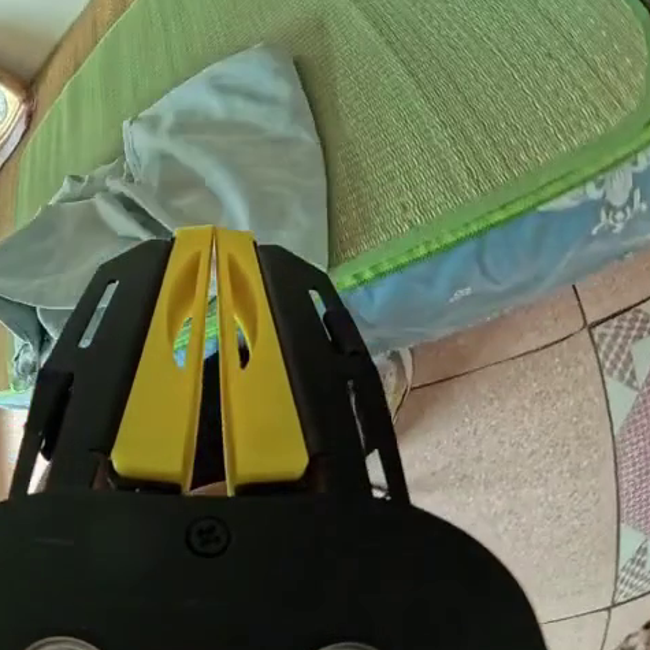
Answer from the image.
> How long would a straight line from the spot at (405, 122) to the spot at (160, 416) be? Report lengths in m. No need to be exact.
0.24 m
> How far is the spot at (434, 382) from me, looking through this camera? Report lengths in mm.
661 mm
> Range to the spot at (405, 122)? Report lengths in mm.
235 mm
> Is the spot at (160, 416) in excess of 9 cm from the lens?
no
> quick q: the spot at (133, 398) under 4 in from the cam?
yes
